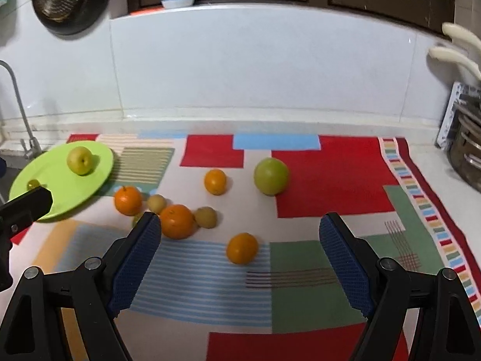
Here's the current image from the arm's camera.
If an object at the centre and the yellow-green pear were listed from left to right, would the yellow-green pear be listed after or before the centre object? Before.
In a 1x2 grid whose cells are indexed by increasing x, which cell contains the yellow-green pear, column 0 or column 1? Column 0.
